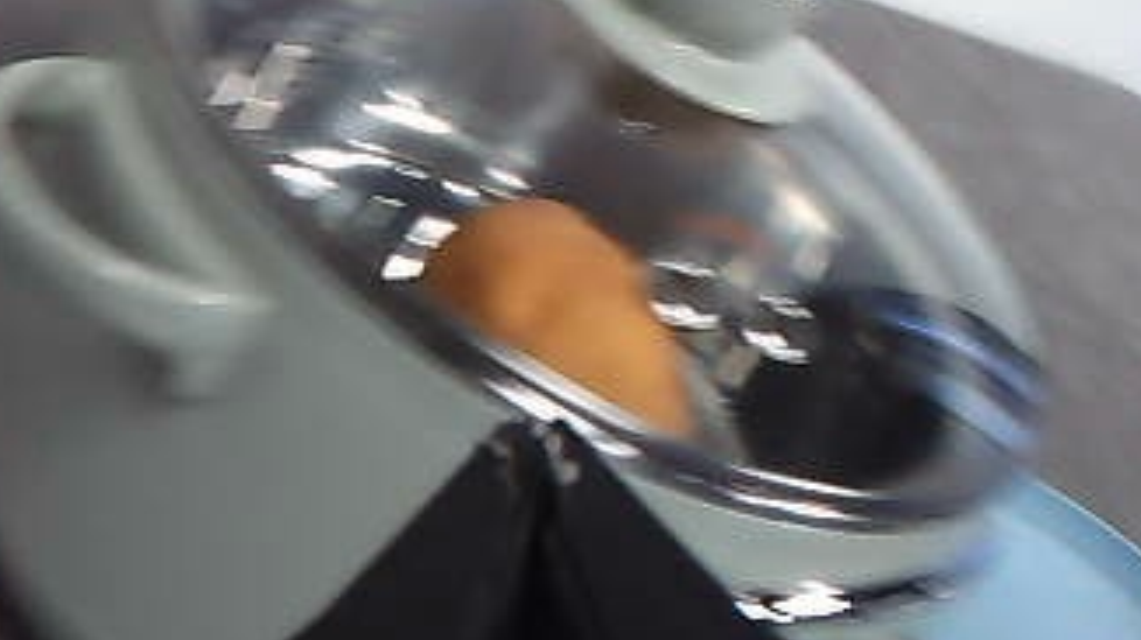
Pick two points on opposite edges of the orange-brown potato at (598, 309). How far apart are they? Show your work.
Real size ~ 6.2 cm
Endpoints: (460, 231), (676, 353)
Apparent size = sqrt((676 - 460)**2 + (353 - 231)**2) = 248 px
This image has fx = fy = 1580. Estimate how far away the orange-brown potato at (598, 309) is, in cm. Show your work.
Distance = focal length * real size / apparent size = 1580 * 6.2 / 248 = 39.5 cm
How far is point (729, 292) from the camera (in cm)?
46.5
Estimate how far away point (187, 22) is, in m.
0.310
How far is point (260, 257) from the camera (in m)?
0.280
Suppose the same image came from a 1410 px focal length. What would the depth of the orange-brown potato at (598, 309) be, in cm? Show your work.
Distance = focal length * real size / apparent size = 1410 * 6.2 / 248 = 35.2 cm
